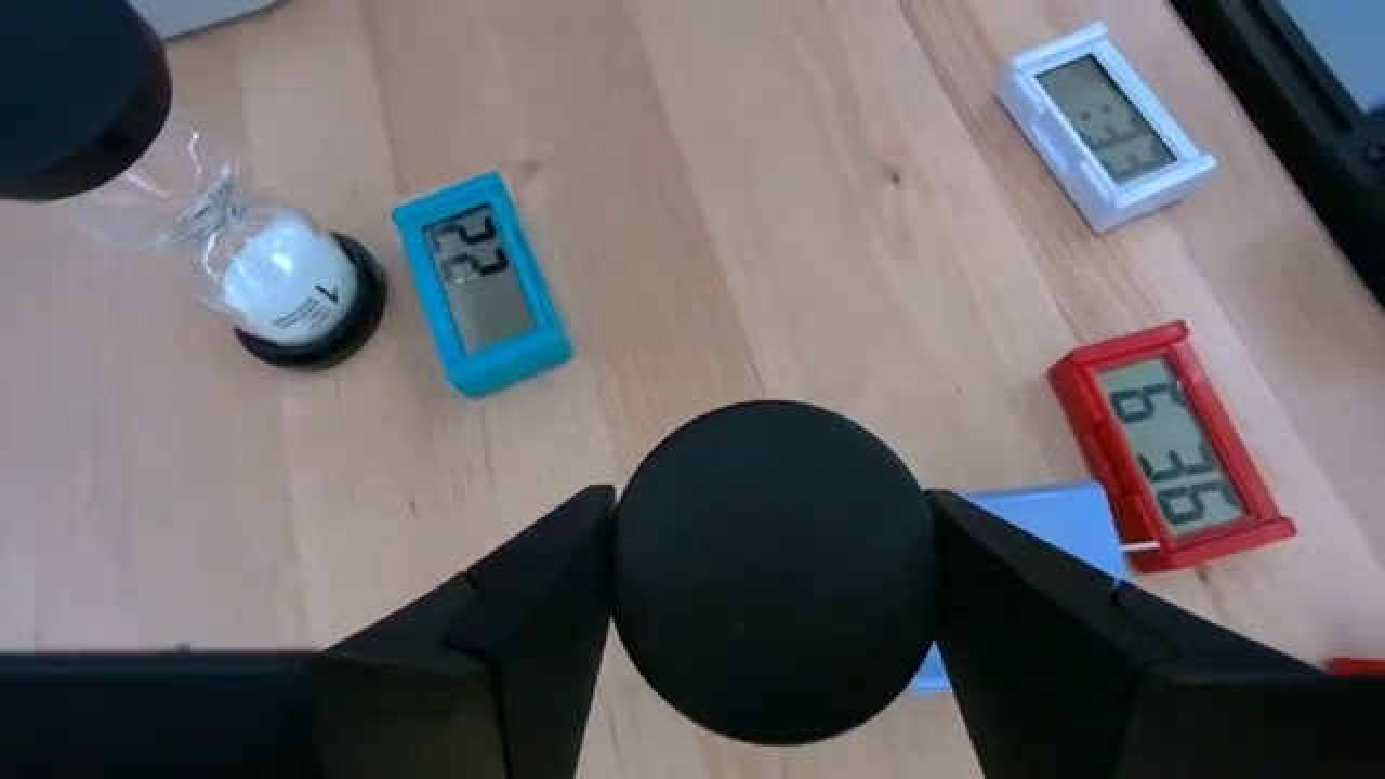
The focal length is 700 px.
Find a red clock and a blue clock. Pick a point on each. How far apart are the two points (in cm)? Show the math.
Red clock: pixel (1169, 442), depth: about 18.7 cm
Blue clock: pixel (481, 273), depth: about 20.9 cm
Difference across the image: about 19.8 cm
Depth difference = 20.9 - 18.7 = 2.2 cm
Distance = sqrt(difference across the image^2 + depth difference^2) = sqrt(19.8^2 + 2.2^2) = 19.9 cm
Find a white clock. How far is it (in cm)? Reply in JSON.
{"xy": [1104, 126], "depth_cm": 21.9}
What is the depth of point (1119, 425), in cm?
18.8
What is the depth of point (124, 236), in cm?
15.3
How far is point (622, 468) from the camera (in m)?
0.202
